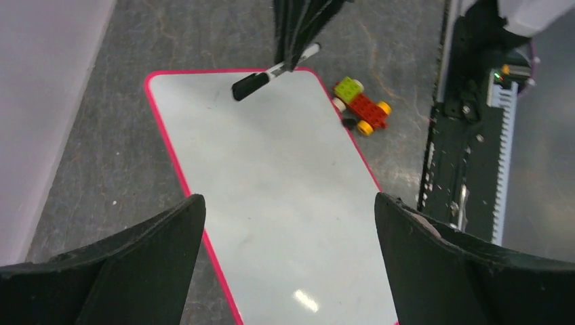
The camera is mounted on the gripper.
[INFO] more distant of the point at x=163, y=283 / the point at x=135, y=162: The point at x=135, y=162
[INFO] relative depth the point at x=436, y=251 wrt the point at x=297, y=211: -0.296 m
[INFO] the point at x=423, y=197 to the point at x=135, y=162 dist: 0.540 m
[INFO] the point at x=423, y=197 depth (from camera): 0.497 m
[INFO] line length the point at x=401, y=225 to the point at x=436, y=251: 0.027 m
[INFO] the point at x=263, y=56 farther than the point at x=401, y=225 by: 0.476 m
